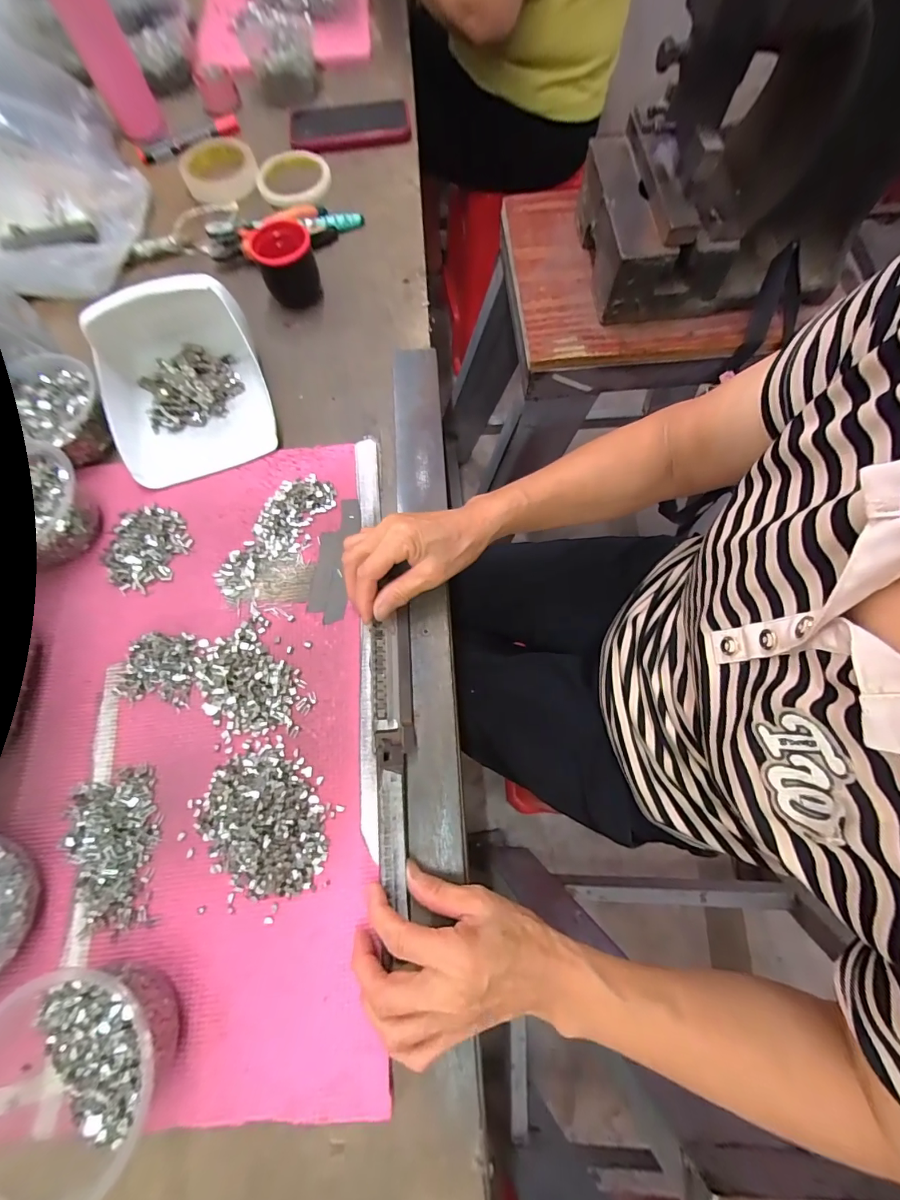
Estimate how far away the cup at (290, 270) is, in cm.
49.4
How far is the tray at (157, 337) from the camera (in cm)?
42.9
